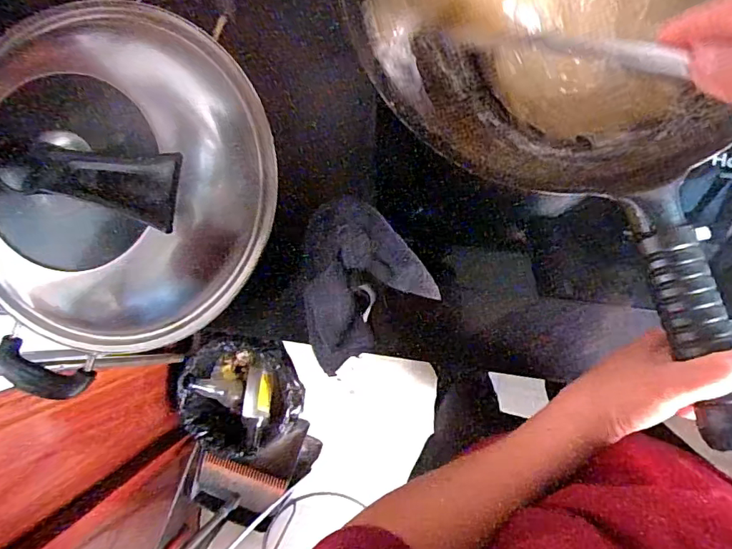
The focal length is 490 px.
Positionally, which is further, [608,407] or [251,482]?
[251,482]

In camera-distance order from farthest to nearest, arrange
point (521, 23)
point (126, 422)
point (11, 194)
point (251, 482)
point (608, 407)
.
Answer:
point (251, 482) → point (126, 422) → point (11, 194) → point (521, 23) → point (608, 407)

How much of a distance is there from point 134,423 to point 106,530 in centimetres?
21.6

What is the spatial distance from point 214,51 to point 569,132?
1.011ft

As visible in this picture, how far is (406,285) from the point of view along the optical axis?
494 mm

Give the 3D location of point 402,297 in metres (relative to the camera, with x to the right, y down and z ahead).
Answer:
(0.036, 0.024, 0.497)

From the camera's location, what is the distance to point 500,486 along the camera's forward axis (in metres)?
0.309

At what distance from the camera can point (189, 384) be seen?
1.147 meters

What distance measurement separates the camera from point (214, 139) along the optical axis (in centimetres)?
42.2

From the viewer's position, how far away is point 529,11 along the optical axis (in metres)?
0.360

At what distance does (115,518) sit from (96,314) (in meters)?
0.776

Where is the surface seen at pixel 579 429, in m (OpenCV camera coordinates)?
(0.138, 0.100, 0.317)

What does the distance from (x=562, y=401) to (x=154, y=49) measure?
0.432m

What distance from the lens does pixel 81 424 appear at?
3.047 ft

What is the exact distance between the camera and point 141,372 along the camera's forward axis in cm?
110.3

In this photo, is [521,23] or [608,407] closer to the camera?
[608,407]

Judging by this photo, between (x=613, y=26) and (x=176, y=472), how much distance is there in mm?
1247

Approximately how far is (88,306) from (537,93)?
0.459 m

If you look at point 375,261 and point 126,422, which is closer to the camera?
point 375,261

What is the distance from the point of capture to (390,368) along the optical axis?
4.511 feet

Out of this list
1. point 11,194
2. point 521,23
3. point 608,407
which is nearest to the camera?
point 608,407

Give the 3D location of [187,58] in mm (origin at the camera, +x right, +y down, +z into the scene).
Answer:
(-154, -185, 423)

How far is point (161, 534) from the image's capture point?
1.148 m
